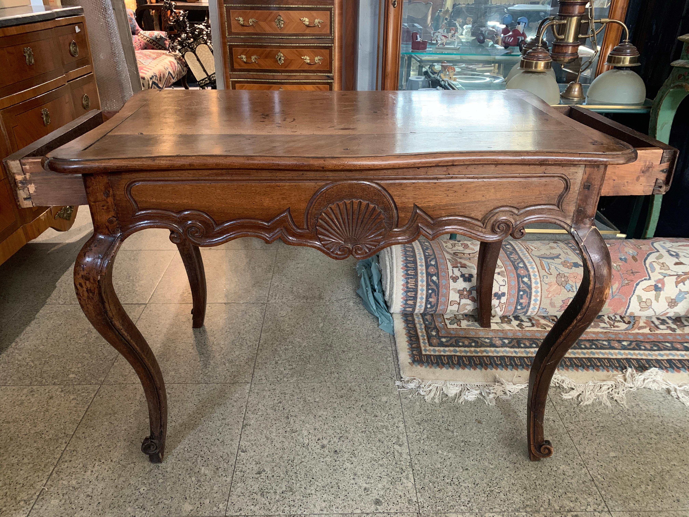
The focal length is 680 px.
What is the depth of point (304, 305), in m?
1.863
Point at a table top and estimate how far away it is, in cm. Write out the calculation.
Location: (331, 131)
Edges: (50, 156), (625, 143)
Span in pixels = √((625 − 50)² + (156 − 143)²) = 575 px
True span ≈ 99.0 cm
Depth = focal length × true span / span in pixels = 680 × 99.0 / 575 = 117.1 cm
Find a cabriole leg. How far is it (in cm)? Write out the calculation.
Location: (568, 332)
Edges: (528, 454), (601, 237)
Span in pixels = √((601 − 528)² + (454 − 237)²) = 229 px
True span ≈ 40.8 cm
Depth = focal length × true span / span in pixels = 680 × 40.8 / 229 = 121.2 cm
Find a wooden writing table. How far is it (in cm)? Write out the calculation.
Location: (339, 191)
Edges: (31, 196), (668, 181)
Span in pixels = √((668 − 31)² + (196 − 181)²) = 637 px
True span ≈ 106.0 cm
Depth = focal length × true span / span in pixels = 680 × 106.0 / 637 = 113.2 cm
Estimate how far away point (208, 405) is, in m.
1.473
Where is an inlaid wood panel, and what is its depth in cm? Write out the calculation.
Location: (279, 22)
Edges: (227, 20), (331, 23)
Span in pixels = √((331 − 227)² + (23 − 20)²) = 104 px
True span ≈ 37.2 cm
Depth = focal length × true span / span in pixels = 680 × 37.2 / 104 = 243.2 cm
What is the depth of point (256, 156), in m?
1.052
